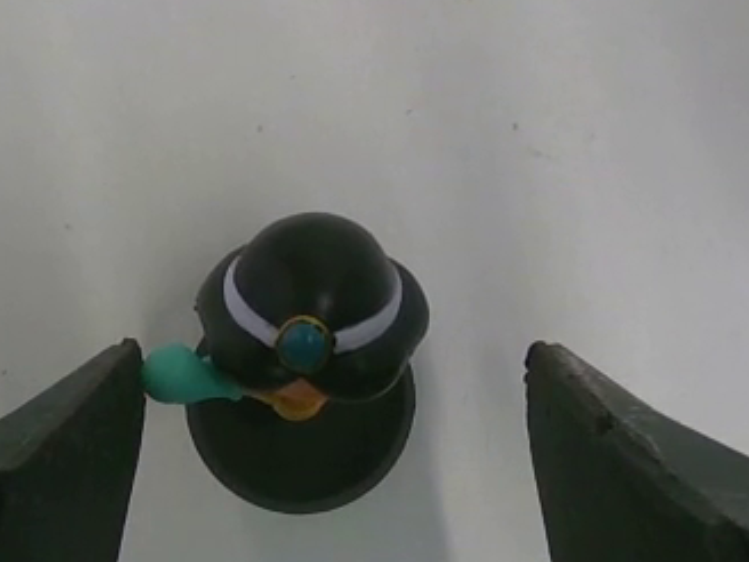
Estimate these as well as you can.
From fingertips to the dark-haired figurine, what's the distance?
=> 0.014 m
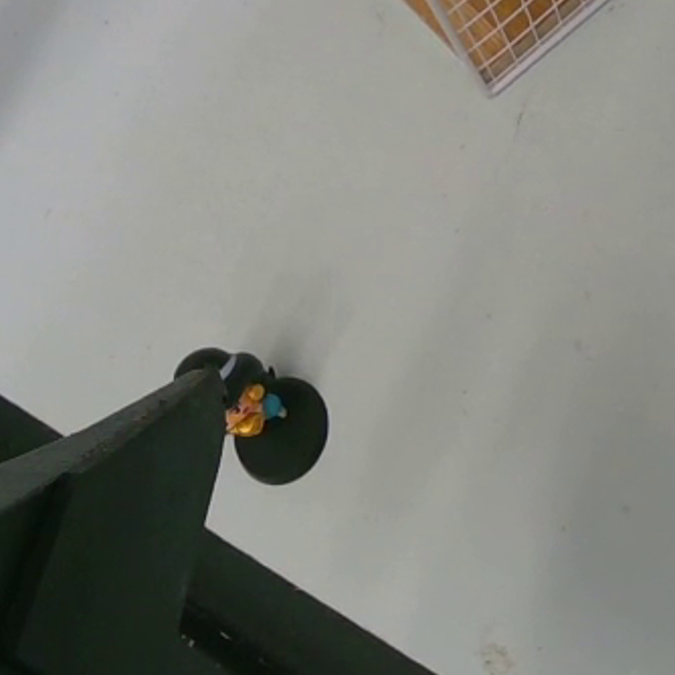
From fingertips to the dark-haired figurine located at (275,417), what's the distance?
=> 0.210 m
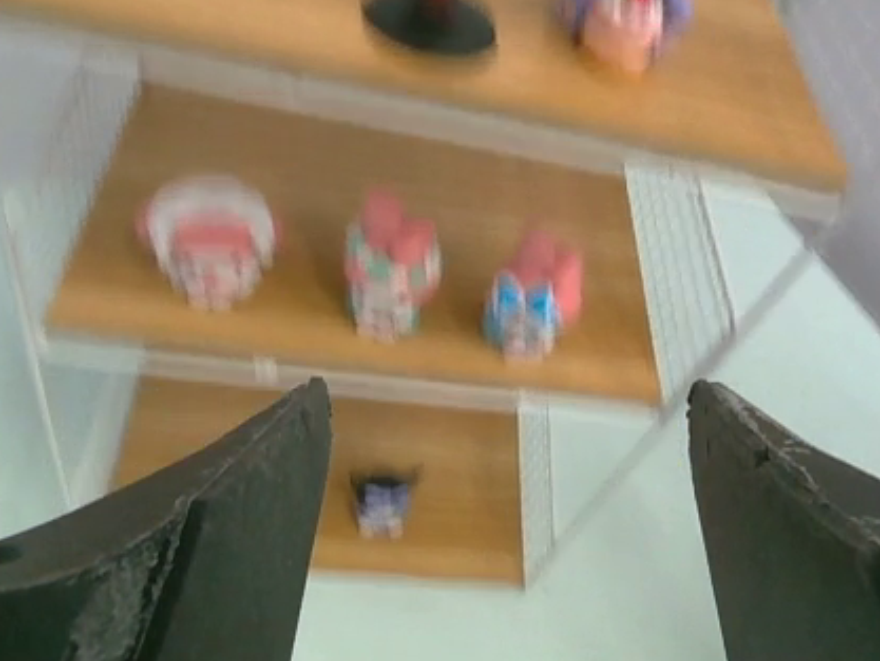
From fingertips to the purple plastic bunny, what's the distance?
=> 0.177 m
